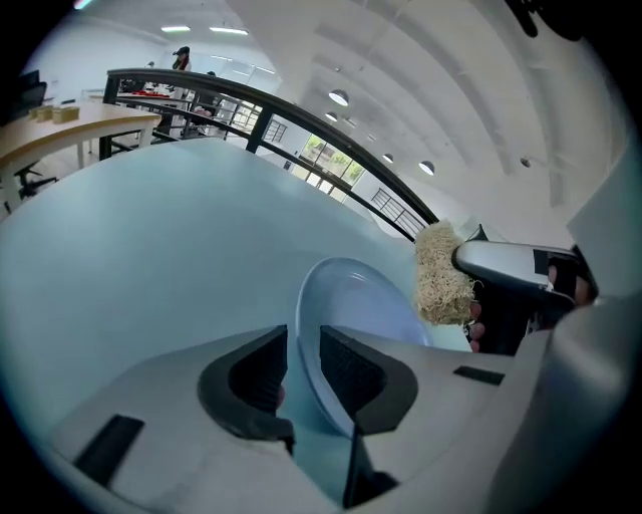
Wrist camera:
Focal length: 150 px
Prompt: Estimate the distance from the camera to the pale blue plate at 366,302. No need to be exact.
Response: Somewhere near 218 mm.

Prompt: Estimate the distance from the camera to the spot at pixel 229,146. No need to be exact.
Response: Somewhere near 443 mm.

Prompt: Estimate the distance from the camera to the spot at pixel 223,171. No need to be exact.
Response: Somewhere near 290 mm.

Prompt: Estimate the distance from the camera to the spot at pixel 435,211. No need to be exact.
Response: Somewhere near 3891 mm.

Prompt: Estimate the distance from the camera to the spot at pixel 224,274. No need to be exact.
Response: Somewhere near 139 mm.

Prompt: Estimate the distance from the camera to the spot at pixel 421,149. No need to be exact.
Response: Somewhere near 4042 mm.

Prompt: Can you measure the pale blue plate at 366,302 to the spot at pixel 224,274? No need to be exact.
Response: It comes to 197 mm.

